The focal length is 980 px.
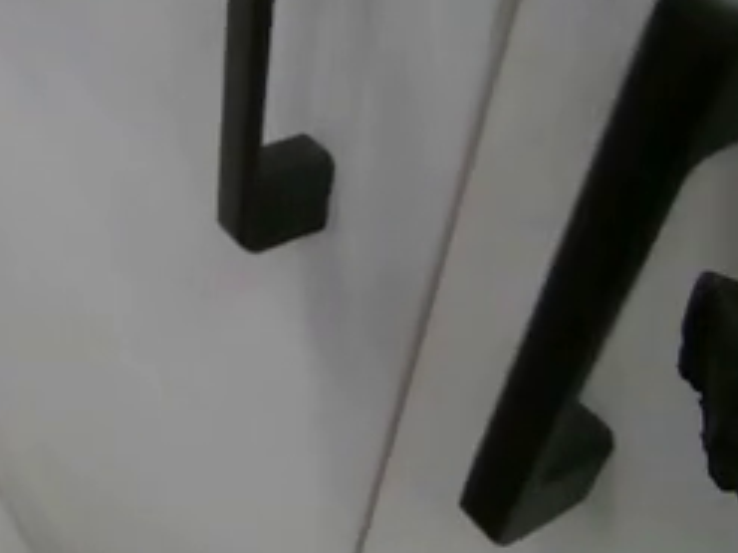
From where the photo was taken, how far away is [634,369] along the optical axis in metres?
0.153

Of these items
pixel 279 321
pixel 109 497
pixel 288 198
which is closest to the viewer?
pixel 288 198

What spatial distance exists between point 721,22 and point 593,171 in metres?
0.022

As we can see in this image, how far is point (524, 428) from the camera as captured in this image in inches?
5.45

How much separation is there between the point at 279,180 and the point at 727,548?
105 millimetres

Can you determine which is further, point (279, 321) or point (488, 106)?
point (279, 321)

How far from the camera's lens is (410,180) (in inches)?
7.16

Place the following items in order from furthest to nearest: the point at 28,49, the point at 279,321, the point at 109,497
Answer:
the point at 109,497 → the point at 28,49 → the point at 279,321

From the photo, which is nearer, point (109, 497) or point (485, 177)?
point (485, 177)

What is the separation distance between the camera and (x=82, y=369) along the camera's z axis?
429mm

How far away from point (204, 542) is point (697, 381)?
0.893ft

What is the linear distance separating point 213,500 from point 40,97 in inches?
6.18

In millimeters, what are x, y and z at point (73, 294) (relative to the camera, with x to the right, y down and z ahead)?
(-124, 8, 396)

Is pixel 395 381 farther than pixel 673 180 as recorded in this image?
Yes

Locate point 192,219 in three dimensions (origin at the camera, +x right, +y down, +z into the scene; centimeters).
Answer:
(-5.0, -1.5, 26.8)

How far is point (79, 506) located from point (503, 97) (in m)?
0.466

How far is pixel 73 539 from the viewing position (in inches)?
23.47

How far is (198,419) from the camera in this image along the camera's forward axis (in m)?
0.321

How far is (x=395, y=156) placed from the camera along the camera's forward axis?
18.3 cm

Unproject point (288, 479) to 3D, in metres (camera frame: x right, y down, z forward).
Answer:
(-0.024, 0.059, 0.276)

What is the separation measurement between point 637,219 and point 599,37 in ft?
0.117

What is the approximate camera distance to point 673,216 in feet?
0.452

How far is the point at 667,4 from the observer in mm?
101
